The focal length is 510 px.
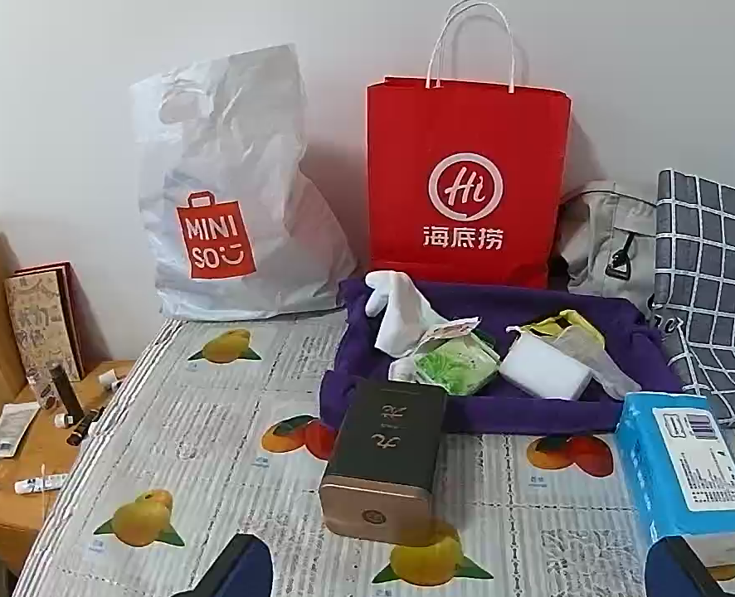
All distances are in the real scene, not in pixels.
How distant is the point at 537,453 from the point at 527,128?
1.167ft

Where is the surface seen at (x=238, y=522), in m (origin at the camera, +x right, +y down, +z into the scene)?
(-0.112, 0.176, 0.380)

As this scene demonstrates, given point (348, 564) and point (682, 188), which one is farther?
point (682, 188)

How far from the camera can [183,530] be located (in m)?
0.374

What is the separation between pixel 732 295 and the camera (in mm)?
518

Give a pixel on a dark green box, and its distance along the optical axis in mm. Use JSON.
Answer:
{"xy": [383, 455], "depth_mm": 356}

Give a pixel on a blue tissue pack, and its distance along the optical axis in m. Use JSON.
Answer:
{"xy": [687, 473], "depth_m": 0.321}

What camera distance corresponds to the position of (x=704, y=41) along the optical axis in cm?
54.4

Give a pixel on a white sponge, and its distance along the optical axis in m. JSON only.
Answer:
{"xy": [545, 370], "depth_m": 0.466}

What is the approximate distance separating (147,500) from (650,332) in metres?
0.557

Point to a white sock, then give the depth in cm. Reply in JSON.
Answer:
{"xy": [397, 316], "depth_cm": 52.5}

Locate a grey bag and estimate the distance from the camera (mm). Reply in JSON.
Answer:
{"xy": [604, 233], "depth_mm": 602}

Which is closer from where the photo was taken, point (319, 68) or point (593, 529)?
point (593, 529)

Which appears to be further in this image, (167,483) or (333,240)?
(333,240)

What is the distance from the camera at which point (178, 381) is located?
539mm

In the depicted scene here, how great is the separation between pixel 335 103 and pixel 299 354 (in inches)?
13.53

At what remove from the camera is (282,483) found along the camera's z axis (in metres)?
0.415

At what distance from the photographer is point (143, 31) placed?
62.6 centimetres

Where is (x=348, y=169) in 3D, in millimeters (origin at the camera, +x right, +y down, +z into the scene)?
(-31, -183, 708)

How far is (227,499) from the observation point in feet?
1.313

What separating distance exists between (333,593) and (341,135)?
567 mm

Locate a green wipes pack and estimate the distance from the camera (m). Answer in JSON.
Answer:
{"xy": [455, 366], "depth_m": 0.475}

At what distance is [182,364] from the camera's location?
1.854 feet
